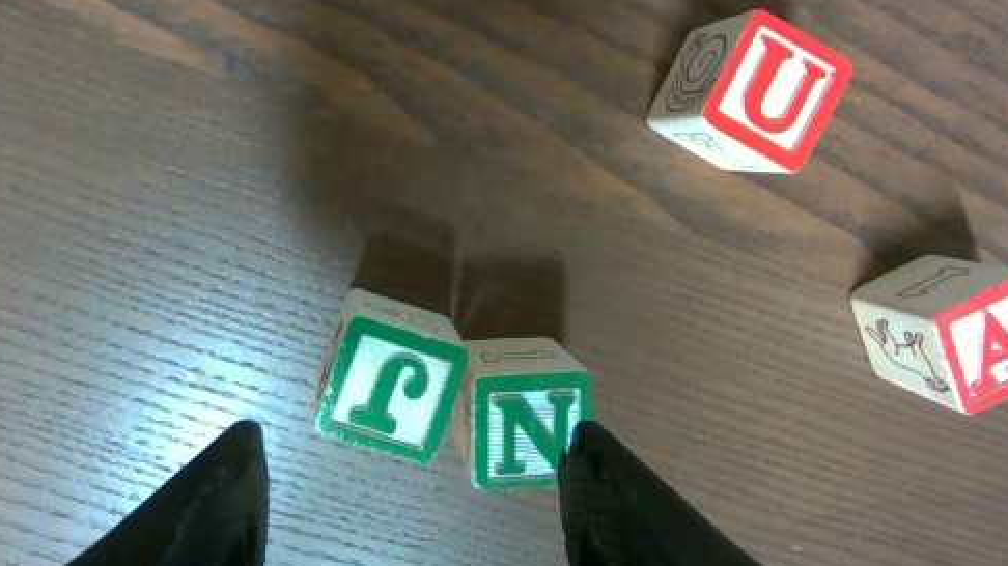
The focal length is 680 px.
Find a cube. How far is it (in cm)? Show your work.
Position in the image: (393, 376)
Opposite edges: (329, 358), (456, 396)
Apparent size = sqrt((456 - 329)^2 + (396 - 358)^2) = 133 px
Actual size: about 3.1 cm
Distance from the camera = focal length * actual size / apparent size = 680 * 3.1 / 133 = 15.8 cm
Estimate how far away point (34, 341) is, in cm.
17.7
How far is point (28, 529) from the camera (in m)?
0.182
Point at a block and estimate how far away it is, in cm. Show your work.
Position in the image: (758, 79)
Opposite edges: (679, 56), (824, 132)
Apparent size = sqrt((824 - 679)^2 + (132 - 56)^2) = 164 px
Actual size: about 4.0 cm
Distance from the camera = focal length * actual size / apparent size = 680 * 4.0 / 164 = 16.6 cm
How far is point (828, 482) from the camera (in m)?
0.207
